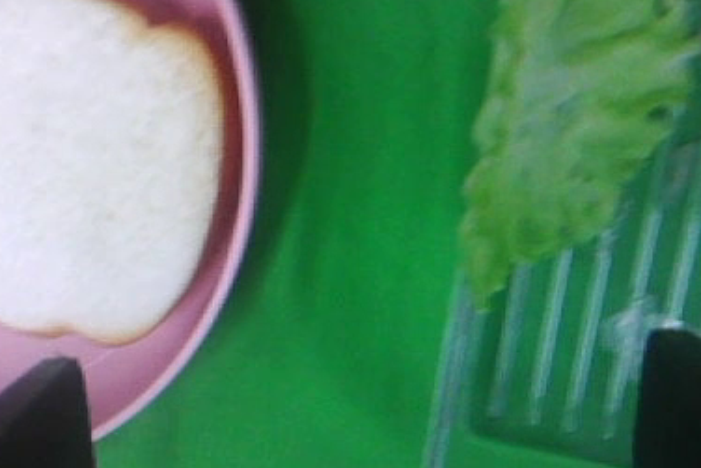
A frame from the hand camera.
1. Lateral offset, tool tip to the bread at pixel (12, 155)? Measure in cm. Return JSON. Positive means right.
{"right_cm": -9.0}
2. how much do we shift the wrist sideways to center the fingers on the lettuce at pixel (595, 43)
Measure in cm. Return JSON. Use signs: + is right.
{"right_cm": 7.1}
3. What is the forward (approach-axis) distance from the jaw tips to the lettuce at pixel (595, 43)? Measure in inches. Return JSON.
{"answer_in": 5.7}
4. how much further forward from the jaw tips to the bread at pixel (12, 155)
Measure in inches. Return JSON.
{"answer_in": 5.8}
